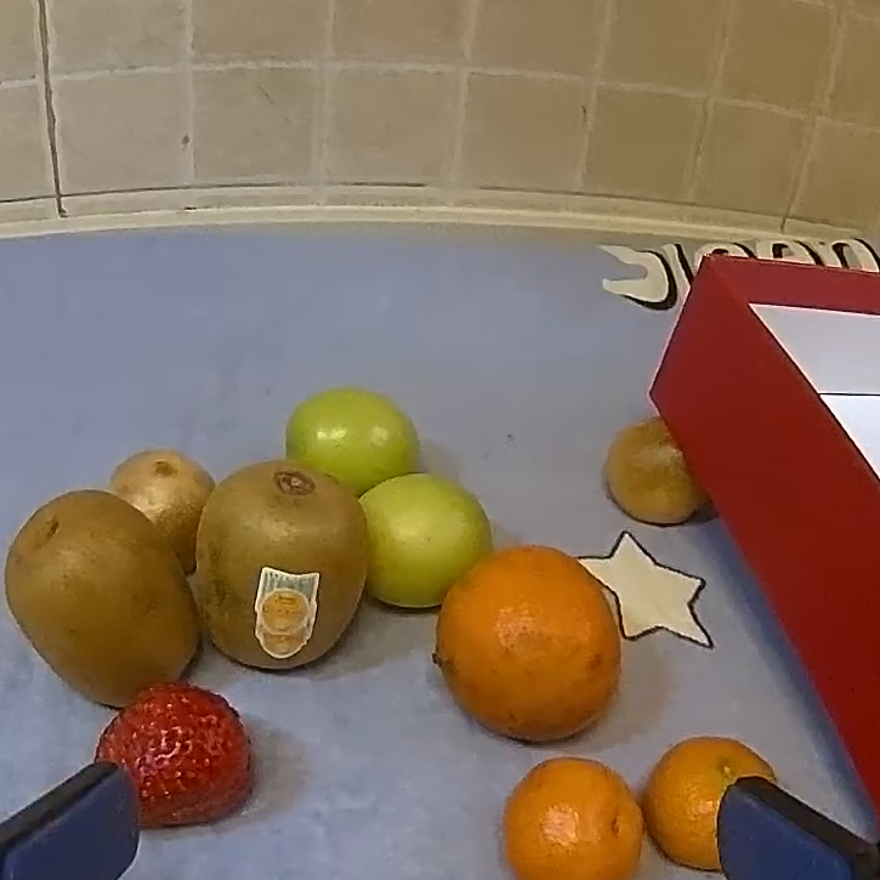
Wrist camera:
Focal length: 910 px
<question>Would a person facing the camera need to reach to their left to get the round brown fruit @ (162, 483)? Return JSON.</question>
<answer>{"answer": "no"}</answer>
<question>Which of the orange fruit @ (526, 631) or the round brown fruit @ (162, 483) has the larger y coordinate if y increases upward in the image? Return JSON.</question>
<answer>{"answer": "the round brown fruit"}</answer>
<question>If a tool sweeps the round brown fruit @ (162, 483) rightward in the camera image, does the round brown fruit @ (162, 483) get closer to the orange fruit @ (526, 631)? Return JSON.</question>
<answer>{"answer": "yes"}</answer>
